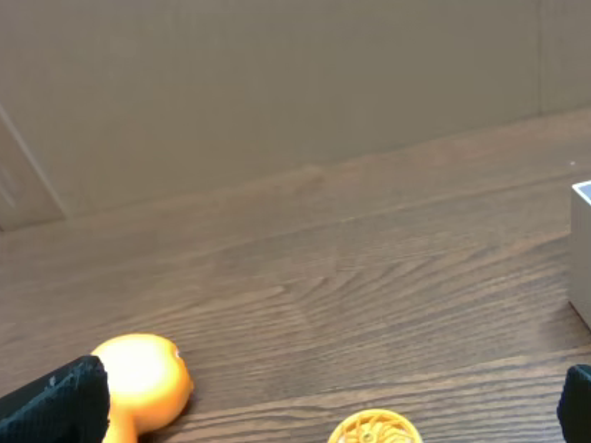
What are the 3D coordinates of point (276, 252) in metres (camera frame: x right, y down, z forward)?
(-0.017, 0.030, 0.459)

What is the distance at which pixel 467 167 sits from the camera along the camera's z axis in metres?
0.50

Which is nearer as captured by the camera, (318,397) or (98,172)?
(318,397)

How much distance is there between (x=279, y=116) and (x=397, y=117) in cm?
14.7

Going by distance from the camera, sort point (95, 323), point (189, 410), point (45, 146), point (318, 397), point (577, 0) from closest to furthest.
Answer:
point (318, 397)
point (189, 410)
point (95, 323)
point (577, 0)
point (45, 146)

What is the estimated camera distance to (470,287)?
0.34 metres

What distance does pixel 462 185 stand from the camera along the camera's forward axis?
0.47 metres

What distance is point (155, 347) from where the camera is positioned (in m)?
0.30

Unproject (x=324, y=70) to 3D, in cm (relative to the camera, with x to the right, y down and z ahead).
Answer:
(3.5, -18.0, 55.1)

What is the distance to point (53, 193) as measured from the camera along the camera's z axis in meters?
0.67

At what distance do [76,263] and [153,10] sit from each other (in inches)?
11.80

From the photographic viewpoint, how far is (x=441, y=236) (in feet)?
1.33

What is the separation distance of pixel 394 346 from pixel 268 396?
0.298 feet

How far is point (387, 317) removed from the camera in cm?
34.1

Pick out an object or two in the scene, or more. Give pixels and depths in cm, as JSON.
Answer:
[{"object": "plain cardboard wall", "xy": [309, 72], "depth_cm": 55.4}]

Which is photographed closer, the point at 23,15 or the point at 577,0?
the point at 577,0

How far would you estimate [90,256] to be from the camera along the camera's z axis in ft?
1.84

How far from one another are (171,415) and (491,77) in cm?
49.6
